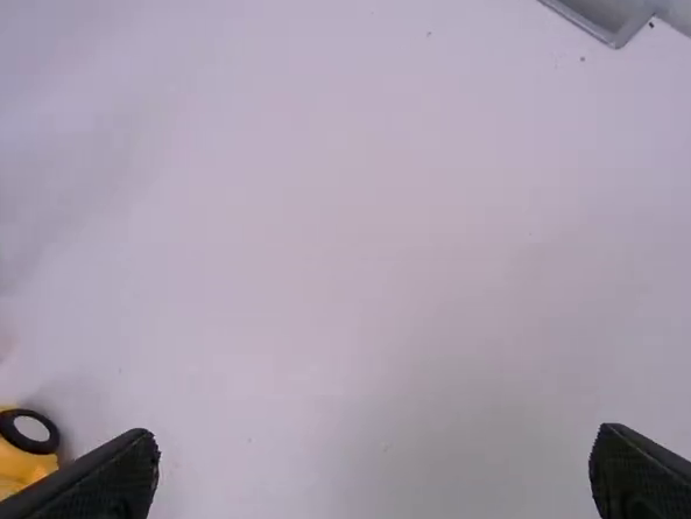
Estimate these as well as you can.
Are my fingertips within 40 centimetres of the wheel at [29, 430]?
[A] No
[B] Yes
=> B
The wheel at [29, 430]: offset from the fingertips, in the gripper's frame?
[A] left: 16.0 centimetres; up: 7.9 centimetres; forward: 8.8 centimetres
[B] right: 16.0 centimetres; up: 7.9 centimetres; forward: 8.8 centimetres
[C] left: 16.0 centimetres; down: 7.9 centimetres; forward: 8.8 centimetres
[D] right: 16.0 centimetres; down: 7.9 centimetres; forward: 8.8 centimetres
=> C
